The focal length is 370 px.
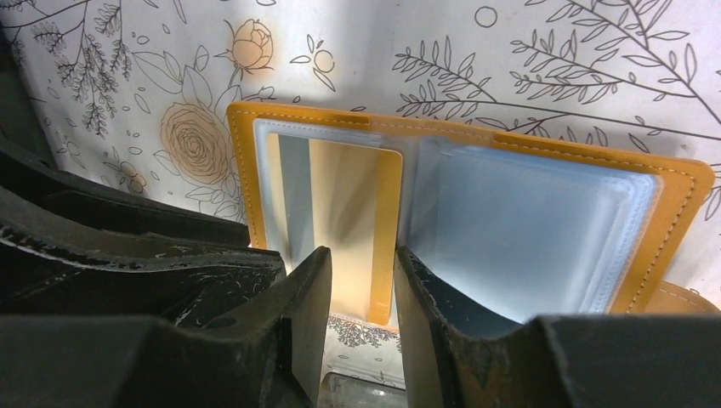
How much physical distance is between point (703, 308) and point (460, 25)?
0.125m

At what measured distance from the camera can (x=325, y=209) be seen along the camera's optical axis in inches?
5.87

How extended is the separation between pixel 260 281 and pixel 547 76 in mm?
127

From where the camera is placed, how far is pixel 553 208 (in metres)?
0.116

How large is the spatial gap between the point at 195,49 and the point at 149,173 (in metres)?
0.075

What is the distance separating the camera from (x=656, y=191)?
4.19 inches

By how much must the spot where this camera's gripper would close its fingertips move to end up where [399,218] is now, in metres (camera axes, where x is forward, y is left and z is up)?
(-0.008, -0.014, 0.014)

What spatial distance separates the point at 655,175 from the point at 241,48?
0.475ft

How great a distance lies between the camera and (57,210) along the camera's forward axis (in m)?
0.116

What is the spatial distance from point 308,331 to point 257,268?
0.064m

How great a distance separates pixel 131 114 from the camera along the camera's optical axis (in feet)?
0.564

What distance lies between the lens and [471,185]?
0.124 meters

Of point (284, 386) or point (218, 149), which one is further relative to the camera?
point (218, 149)

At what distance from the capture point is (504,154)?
0.117 m

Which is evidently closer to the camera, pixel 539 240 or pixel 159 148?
pixel 539 240

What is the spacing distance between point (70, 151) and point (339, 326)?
0.572 feet

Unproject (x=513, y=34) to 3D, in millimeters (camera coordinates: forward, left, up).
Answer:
(109, -44, 52)

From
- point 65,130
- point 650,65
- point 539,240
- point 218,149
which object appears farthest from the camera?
point 65,130

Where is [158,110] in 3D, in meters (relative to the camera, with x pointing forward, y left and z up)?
(0.165, 0.093, 0.044)

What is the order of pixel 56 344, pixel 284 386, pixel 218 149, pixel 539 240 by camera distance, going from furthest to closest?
pixel 218 149 → pixel 539 240 → pixel 284 386 → pixel 56 344

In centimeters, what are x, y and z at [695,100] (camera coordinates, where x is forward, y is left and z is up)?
(10.2, -9.3, 3.0)

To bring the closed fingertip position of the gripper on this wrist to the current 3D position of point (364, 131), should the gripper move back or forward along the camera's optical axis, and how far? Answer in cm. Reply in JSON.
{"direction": "back", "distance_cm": 2.0}

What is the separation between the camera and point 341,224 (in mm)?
150

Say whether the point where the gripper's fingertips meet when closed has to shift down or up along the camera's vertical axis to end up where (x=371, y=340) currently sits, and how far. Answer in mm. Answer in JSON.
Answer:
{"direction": "down", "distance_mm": 50}

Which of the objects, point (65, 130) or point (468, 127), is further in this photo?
point (65, 130)

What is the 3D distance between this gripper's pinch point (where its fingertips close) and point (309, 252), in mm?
28

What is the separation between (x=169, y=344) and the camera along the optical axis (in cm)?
3.4
